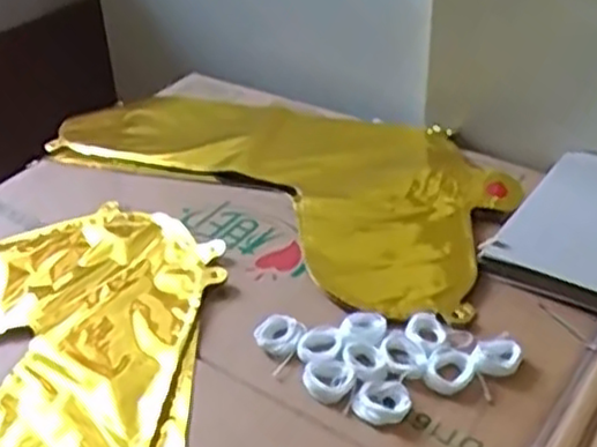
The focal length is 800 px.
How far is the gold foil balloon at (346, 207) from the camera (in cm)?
66.2
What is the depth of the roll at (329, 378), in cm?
45.7
